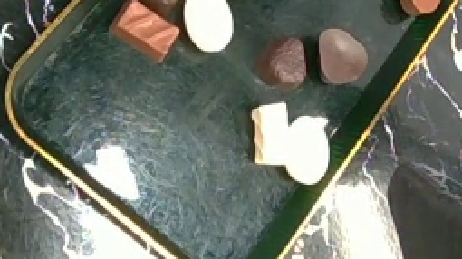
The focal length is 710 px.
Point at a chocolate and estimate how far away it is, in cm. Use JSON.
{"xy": [138, 28], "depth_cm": 39.7}
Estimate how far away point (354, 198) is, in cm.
44.5
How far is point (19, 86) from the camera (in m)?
0.38
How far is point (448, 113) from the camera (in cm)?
47.6
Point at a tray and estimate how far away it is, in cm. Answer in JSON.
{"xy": [154, 138], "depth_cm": 40.6}
